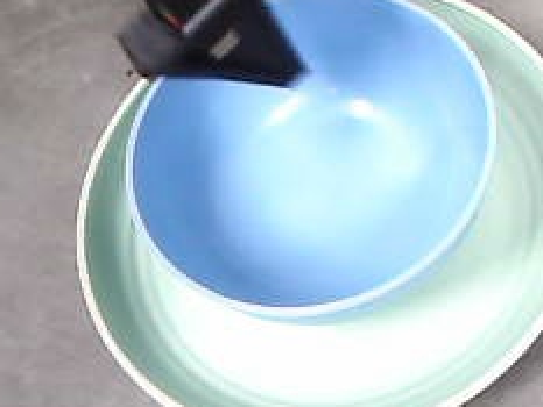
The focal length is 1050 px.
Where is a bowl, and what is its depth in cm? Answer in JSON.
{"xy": [311, 196], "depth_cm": 42.7}
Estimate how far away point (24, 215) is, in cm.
45.5
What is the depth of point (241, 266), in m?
0.403
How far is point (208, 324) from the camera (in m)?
0.412
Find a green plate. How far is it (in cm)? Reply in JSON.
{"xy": [353, 377], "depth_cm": 38.9}
